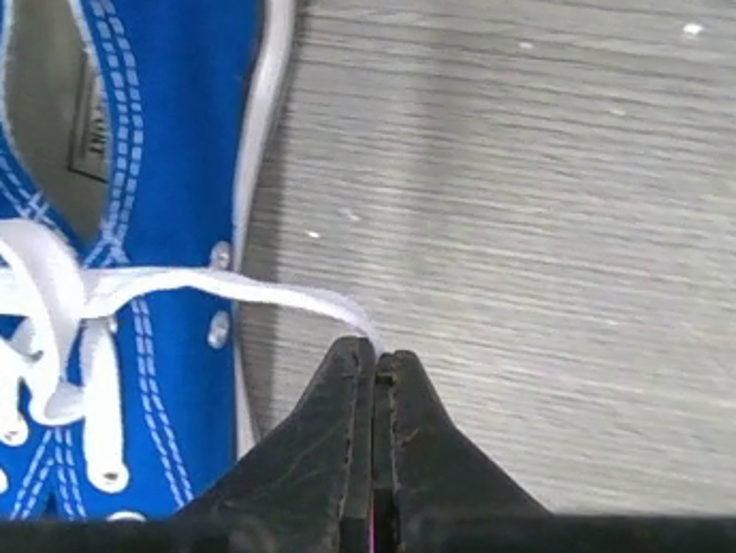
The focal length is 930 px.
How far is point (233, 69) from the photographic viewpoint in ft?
0.62

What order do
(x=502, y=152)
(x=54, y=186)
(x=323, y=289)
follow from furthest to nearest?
(x=323, y=289)
(x=502, y=152)
(x=54, y=186)

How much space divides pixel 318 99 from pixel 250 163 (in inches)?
1.08

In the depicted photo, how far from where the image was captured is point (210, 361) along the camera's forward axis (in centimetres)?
20.8

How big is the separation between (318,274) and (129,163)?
0.08m

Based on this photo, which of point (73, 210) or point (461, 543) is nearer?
point (461, 543)

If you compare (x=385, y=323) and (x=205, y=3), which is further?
(x=385, y=323)

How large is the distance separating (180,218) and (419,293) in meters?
0.07

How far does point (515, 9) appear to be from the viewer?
8.28 inches

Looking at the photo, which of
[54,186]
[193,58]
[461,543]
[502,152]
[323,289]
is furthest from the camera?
[323,289]

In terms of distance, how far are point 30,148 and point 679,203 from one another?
147 millimetres

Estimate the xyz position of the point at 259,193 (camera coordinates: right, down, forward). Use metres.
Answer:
(-0.028, -0.021, 0.238)

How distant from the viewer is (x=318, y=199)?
0.771 ft

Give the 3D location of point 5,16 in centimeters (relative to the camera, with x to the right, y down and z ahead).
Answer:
(-6.6, -4.8, 16.9)

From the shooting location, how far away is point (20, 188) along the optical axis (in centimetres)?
19.7

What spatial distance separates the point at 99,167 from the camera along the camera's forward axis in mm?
197

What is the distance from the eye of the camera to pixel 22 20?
0.17 m

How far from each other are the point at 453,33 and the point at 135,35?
81 millimetres

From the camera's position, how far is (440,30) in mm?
215

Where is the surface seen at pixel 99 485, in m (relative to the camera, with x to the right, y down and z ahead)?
(-0.060, 0.047, 0.208)

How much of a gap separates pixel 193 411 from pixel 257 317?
0.160 ft

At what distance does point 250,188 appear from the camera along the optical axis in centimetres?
21.5

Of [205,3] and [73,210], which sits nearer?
[205,3]
